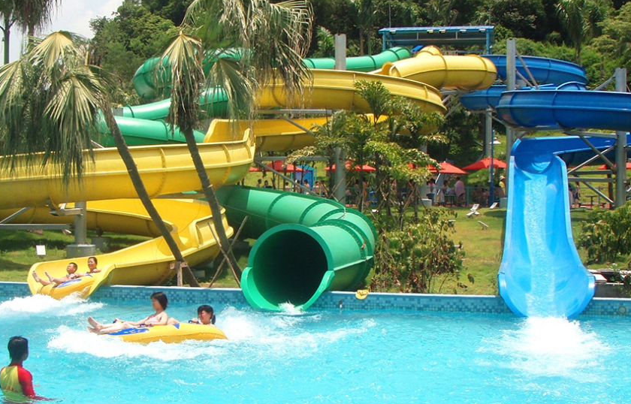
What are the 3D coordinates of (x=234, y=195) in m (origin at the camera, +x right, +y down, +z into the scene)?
(-1.71, -0.13, 15.87)

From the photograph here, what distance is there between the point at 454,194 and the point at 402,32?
7750mm

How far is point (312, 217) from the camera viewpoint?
13570mm

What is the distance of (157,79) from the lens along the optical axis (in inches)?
469

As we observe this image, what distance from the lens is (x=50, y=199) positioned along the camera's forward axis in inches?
540

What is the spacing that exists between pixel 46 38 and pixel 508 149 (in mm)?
14191

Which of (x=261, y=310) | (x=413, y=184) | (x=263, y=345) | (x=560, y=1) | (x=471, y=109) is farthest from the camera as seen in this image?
(x=560, y=1)

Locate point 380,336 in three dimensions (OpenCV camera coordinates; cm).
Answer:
(84, 173, 968)

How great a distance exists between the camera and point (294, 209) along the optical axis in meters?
14.2

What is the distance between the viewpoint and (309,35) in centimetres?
1156

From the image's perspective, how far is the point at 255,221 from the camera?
15.3m

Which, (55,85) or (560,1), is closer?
(55,85)

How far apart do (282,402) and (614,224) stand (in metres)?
7.03

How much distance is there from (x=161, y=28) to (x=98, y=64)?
38744mm

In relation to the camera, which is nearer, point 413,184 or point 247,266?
point 247,266

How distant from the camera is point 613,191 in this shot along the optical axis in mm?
26194

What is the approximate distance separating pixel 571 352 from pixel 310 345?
3.07m

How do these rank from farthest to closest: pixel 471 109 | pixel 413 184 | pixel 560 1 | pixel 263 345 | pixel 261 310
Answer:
pixel 560 1, pixel 471 109, pixel 413 184, pixel 261 310, pixel 263 345

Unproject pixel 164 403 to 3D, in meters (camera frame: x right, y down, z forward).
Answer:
(-1.44, 1.93, 7.17)

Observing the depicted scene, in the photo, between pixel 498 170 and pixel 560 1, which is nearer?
pixel 498 170

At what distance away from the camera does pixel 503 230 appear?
51.2 feet

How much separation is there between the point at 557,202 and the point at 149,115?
9359 mm

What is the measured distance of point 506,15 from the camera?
44635 mm
